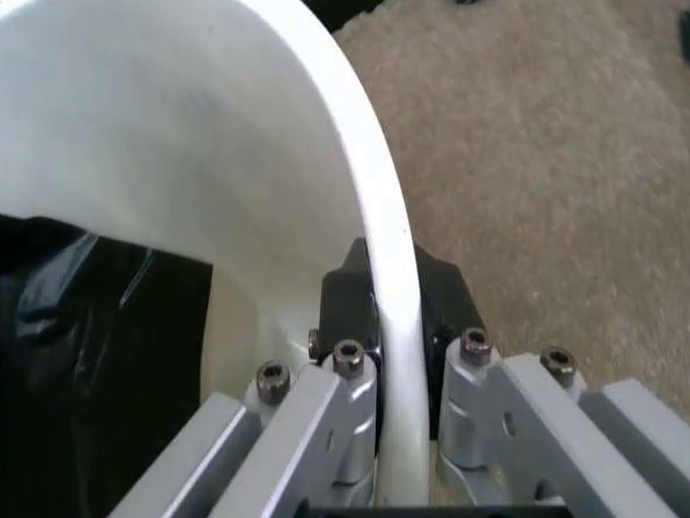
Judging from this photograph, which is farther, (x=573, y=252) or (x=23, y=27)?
(x=573, y=252)

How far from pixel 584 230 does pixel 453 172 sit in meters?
0.12

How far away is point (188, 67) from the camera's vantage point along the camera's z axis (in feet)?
0.53

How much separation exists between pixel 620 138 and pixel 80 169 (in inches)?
16.65

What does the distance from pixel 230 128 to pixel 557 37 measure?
1.225ft

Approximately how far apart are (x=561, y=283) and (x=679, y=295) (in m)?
0.08

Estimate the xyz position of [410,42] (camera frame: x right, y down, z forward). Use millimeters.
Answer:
(78, -191, 440)

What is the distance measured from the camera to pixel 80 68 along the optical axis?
0.544 ft

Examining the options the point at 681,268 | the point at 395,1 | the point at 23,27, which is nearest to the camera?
the point at 23,27

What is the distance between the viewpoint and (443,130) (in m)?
0.40

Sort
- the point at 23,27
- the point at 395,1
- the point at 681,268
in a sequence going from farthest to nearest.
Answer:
the point at 395,1
the point at 681,268
the point at 23,27

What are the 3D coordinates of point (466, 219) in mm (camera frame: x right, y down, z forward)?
(118, -29, 365)

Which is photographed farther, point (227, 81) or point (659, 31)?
point (659, 31)

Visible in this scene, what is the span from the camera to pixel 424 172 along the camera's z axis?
1.287ft

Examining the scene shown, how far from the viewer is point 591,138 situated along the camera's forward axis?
351 mm

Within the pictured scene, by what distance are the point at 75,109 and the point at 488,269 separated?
31.7 centimetres

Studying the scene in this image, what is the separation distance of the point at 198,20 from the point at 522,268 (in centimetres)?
30.0

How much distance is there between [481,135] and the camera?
0.38 meters

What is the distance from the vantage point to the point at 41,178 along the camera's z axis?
0.19 meters

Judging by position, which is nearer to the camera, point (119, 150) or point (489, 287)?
point (119, 150)

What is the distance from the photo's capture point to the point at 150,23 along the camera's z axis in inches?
6.01

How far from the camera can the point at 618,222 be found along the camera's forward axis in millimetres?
324

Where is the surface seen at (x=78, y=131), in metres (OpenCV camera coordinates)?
(-0.131, -0.047, 0.181)
